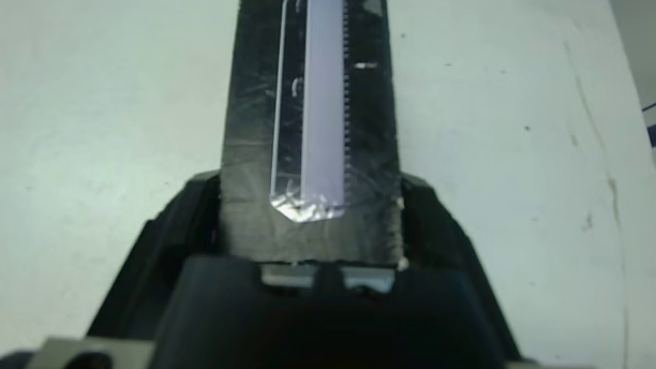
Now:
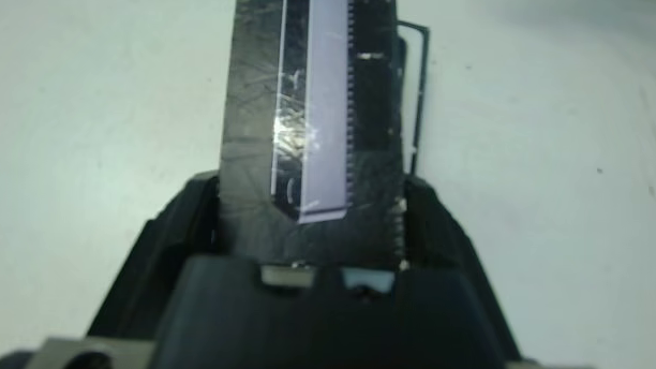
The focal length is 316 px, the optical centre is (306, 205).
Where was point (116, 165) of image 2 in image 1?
[47, 188]
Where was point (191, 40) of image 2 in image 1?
[106, 33]
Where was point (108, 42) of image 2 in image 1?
[12, 47]
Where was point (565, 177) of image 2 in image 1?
[496, 138]
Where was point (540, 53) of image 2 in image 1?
[469, 13]
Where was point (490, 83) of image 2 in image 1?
[423, 51]
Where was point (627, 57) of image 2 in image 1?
[551, 8]
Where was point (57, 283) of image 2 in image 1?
[10, 322]
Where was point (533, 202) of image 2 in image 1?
[468, 166]
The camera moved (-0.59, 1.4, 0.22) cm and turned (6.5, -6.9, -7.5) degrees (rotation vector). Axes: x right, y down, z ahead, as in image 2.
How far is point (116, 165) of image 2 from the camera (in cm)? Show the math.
Match in image 1: (47, 188)
Lens distortion: small
Corrected for the turn = (47, 188) rotated by (-6.5, 6.9, 7.5) degrees = (108, 195)
Disparity in y = 195 − 165 = 30 px
Pixels from centre = 195 − 205 = -10 px
Depth = (focal length × move down − pixels from centre × move ahead) / disparity = (316 × 1.4 − (-10) × 0.22) / 30 = (442.4 − (-2.2)) / 30 = 444.6 / 30 = 14.8 cm
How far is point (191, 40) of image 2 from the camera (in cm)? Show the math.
Match in image 1: (106, 33)
Lens distortion: small
Corrected for the turn = (106, 33) rotated by (-6.5, 6.9, 7.5) degrees = (183, 66)
Disparity in y = 66 − 40 = 26 px
Pixels from centre = 66 − 205 = -139 px
Depth = (focal length × move down − pixels from centre × move ahead) / disparity = (316 × 1.4 − (-139) × 0.22) / 26 = (442.4 − (-30.58)) / 26 = 472.98 / 26 = 18.2 cm
